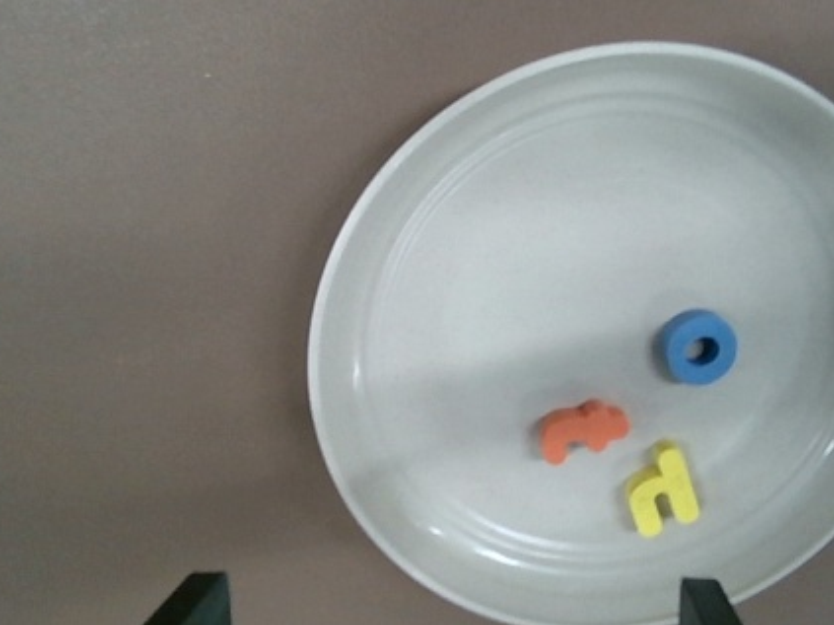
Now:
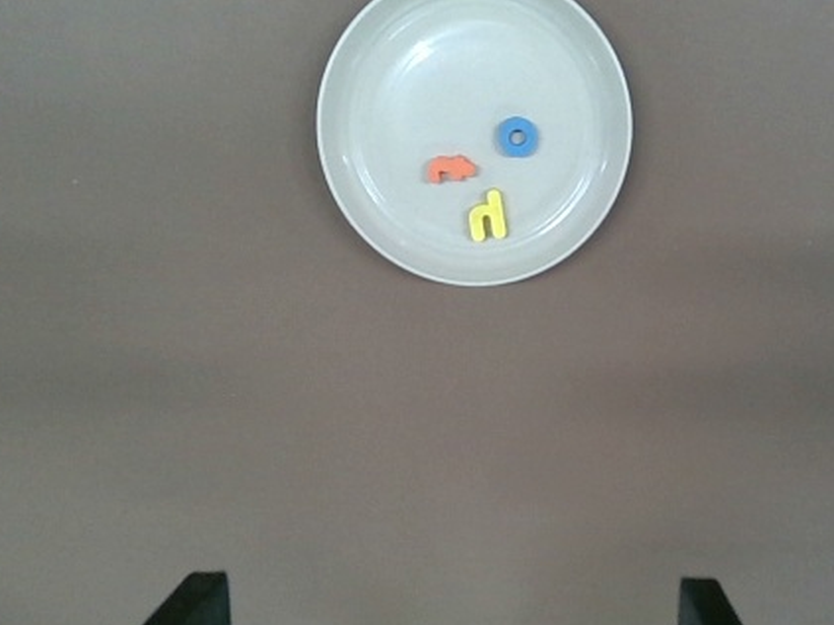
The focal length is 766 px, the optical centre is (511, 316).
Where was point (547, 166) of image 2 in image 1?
[764, 388]
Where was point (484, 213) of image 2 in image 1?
[656, 492]
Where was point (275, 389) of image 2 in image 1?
out of view
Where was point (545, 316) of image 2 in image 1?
[777, 619]
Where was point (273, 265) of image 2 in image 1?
out of view
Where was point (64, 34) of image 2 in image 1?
out of view
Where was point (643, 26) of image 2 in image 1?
out of view
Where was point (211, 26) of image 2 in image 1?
[63, 265]
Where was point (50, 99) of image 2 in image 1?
out of view
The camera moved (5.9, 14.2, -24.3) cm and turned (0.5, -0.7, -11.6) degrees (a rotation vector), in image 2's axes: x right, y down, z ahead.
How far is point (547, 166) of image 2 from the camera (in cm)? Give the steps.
In image 1: (764, 388)
Lens distortion: small
Corrected for the turn = (764, 388) rotated by (-0.5, 0.7, 11.6) degrees = (754, 446)
Parallax in y = 446 - 166 = 280 px
Pixels from centre = 446 - 316 = 130 px
Depth = (focal length * move down - pixels from centre * move ahead) / parallax = (766 * 14.2 - 130 * (-24.3)) / 280 = (10877.2 - (-3159)) / 280 = 14036.2 / 280 = 50.1 cm
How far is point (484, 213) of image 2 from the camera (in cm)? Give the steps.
In image 1: (656, 492)
Lens distortion: small
Corrected for the turn = (656, 492) rotated by (-0.5, 0.7, 11.6) degrees = (627, 526)
Parallax in y = 526 - 213 = 313 px
Pixels from centre = 526 - 316 = 210 px
Depth = (focal length * move down - pixels from centre * move ahead) / parallax = (766 * 14.2 - 210 * (-24.3)) / 313 = (10877.2 - (-5103)) / 313 = 15980.2 / 313 = 51.1 cm
